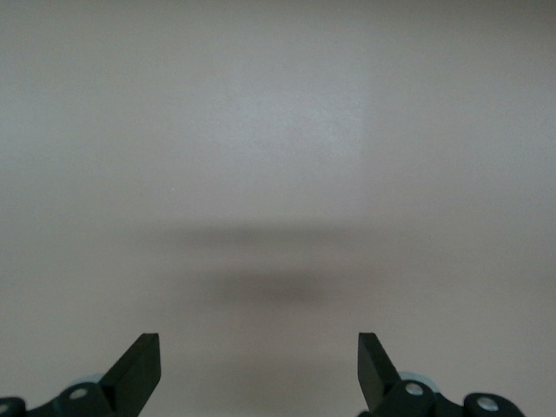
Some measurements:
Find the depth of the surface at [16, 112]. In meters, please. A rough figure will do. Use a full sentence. The distance from the camera to the surface at [16, 112] is 0.48 m.
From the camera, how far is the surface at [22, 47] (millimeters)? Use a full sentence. From the lens, the surface at [22, 47] is about 466 mm away.
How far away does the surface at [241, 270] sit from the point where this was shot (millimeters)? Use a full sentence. The distance from the camera to the surface at [241, 270] is 506 mm.
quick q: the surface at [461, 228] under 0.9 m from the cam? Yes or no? yes
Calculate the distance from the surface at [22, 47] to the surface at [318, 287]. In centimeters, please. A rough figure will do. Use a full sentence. As the crow flies, the surface at [22, 47] to the surface at [318, 287] is 54 cm.
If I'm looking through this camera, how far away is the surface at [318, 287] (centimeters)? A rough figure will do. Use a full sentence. The surface at [318, 287] has a depth from the camera of 51 cm.
